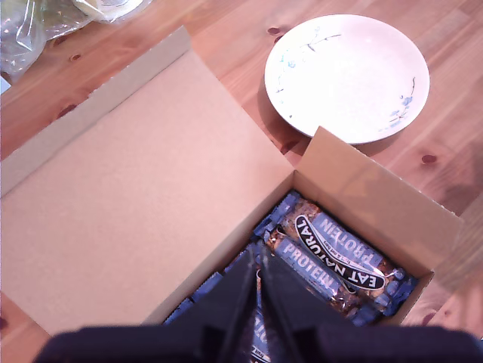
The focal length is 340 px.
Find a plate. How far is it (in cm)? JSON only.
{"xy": [346, 75], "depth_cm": 44.5}
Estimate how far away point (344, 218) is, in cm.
30.8
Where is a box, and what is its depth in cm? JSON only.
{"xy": [138, 194], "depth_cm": 27.0}
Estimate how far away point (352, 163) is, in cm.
27.2
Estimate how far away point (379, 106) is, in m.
0.422
